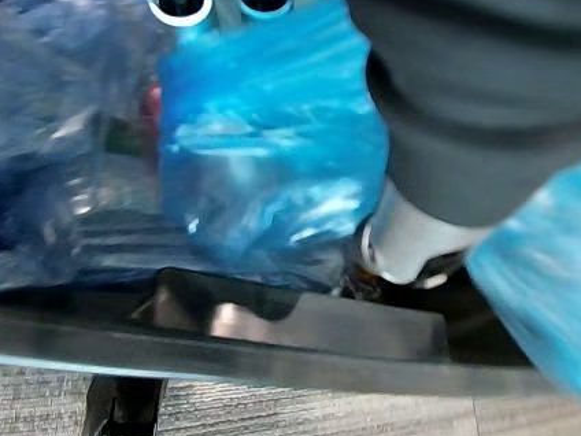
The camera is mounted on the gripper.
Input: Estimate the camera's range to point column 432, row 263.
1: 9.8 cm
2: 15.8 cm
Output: 1
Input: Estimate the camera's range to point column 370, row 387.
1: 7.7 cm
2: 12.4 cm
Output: 2
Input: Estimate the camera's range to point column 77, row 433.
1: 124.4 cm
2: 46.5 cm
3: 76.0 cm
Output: 2
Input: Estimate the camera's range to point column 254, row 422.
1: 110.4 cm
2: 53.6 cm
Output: 2
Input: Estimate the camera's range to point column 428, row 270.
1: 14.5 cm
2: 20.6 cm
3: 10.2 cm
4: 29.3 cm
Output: 3
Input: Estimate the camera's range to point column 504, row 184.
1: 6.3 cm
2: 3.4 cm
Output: 1
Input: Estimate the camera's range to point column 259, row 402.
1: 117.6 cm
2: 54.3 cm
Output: 2
